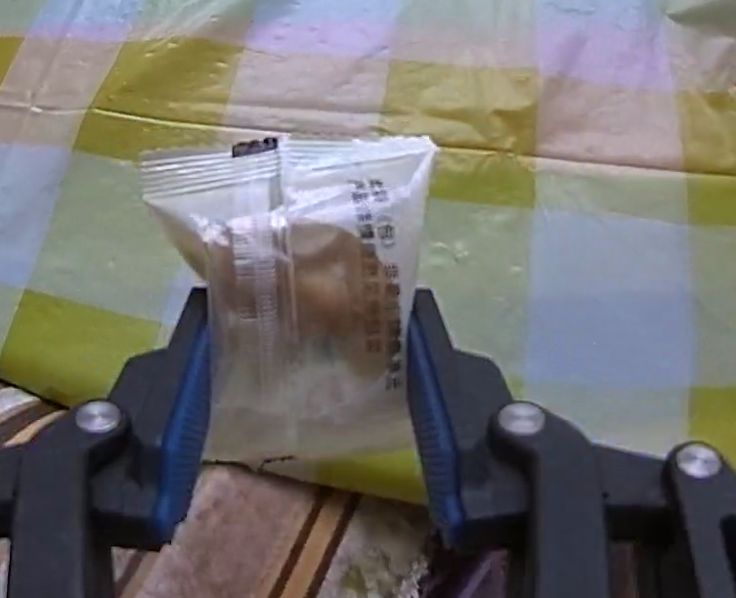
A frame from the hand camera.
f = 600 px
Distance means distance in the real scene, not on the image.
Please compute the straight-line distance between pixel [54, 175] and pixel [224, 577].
15.5 cm
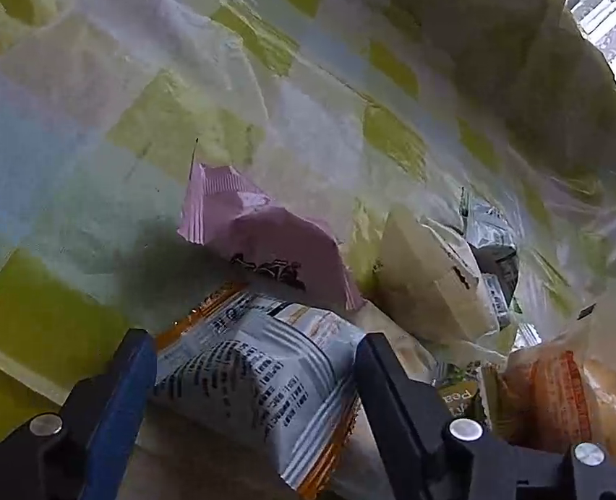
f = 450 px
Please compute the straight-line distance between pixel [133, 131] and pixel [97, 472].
12.7 cm
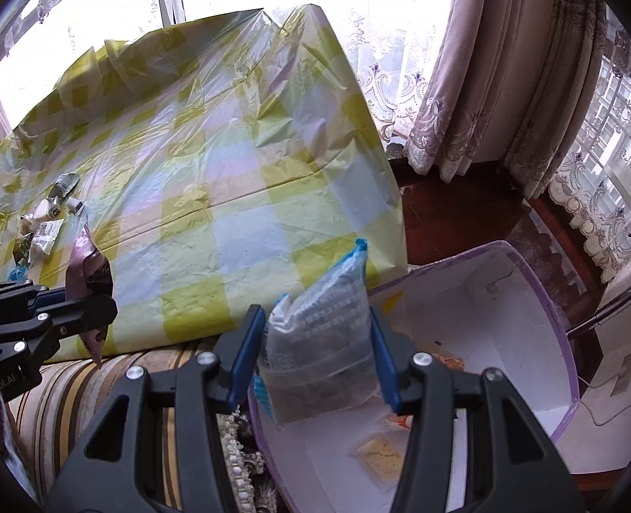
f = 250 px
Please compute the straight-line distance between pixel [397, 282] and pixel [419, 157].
94.4 cm
